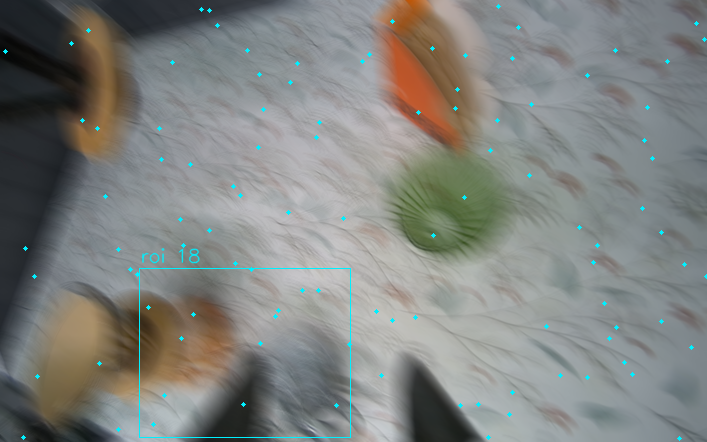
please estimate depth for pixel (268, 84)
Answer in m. about 0.448 metres
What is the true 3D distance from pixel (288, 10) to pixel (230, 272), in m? about 0.451 metres
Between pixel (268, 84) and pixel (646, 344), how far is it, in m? about 0.550 metres
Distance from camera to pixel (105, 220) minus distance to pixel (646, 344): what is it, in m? about 0.232 metres
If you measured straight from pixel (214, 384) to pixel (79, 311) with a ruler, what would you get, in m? about 0.184 metres
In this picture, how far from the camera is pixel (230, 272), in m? about 0.379 metres
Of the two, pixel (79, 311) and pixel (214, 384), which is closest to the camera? pixel (79, 311)
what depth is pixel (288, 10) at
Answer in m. about 0.480 metres
